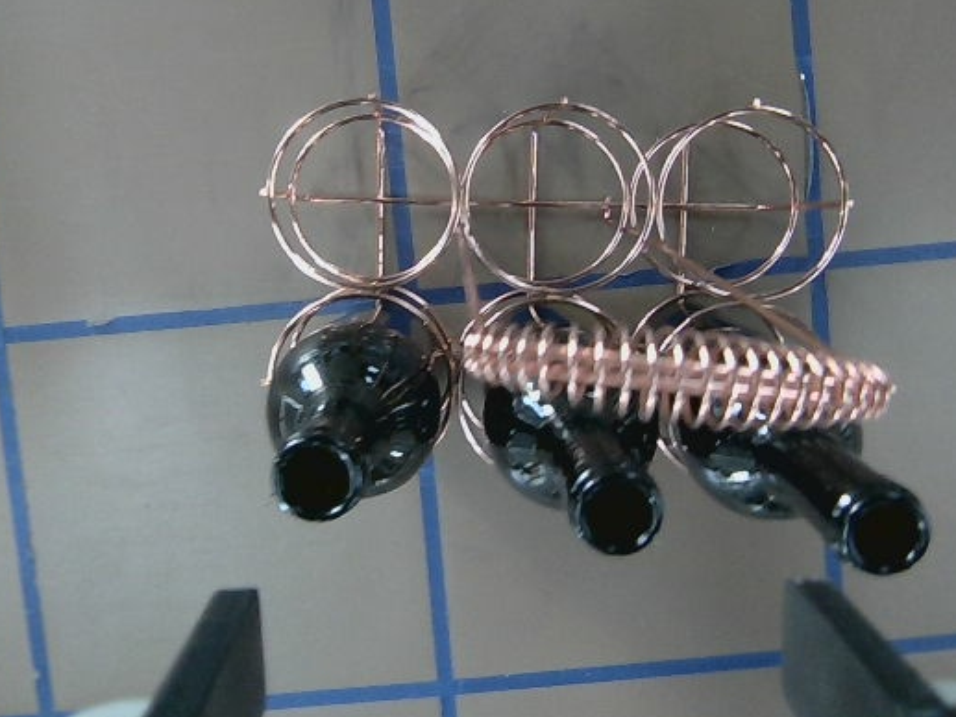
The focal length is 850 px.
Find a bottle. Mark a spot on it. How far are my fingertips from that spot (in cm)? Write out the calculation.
Where the fingertips would meet: at (518, 602), depth ≈ 16.0 cm
Bottle: at (352, 388), depth ≈ 30.2 cm
Forward = object depth - fingertip depth = 30.2 - 16.0 = 14.2 cm
Right of the fingertips ≈ -4.9 cm
Down from the fingertips ≈ -2.2 cm
Straight-line distance = sqrt(forward^2 + right^2 + down^2) = sqrt(14.2^2 + (-4.9)^2 + (-2.2)^2) = 15.2 cm
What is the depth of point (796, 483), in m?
0.29
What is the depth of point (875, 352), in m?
0.50
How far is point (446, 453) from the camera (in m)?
0.51
